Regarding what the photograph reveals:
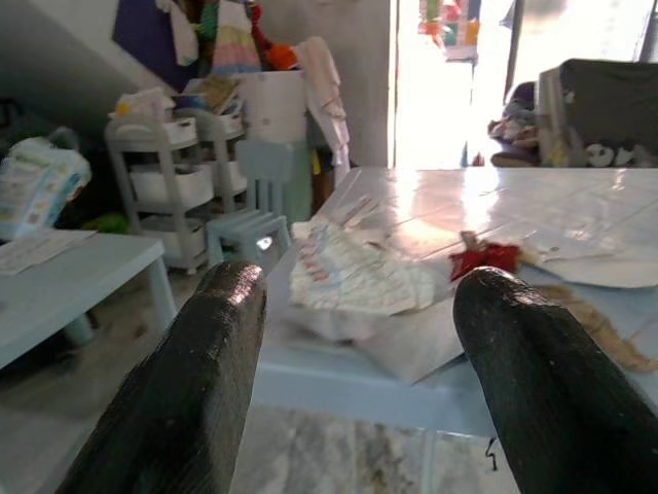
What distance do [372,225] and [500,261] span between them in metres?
0.23

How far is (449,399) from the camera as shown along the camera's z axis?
0.29 metres

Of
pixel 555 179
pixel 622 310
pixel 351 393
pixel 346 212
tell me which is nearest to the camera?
pixel 351 393

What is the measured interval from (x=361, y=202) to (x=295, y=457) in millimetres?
777

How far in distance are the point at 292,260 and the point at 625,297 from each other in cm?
33.7

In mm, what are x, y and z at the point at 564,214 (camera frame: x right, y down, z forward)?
(351, -50, 629)

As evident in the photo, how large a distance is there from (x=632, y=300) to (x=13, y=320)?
3.533 feet

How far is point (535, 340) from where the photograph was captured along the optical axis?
0.07 meters

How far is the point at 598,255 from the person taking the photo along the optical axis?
474 millimetres

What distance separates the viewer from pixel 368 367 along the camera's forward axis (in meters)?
0.31

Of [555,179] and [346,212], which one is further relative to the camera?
[555,179]

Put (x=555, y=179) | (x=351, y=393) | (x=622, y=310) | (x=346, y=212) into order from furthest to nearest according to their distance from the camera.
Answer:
(x=555, y=179), (x=346, y=212), (x=622, y=310), (x=351, y=393)

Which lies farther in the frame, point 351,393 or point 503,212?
point 503,212

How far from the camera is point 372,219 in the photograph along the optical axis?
645mm

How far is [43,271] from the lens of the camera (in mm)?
1085

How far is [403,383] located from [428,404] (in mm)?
23

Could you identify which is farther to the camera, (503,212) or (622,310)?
(503,212)

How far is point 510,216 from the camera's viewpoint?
24.75 inches

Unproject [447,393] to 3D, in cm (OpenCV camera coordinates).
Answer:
(8.0, 10.2, 29.0)

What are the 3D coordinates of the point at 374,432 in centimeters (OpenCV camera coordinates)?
(11.2, 49.2, 110.9)

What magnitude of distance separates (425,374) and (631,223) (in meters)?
0.47

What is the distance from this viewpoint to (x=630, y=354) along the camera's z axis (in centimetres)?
30.0

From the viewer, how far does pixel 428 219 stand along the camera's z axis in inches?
25.01
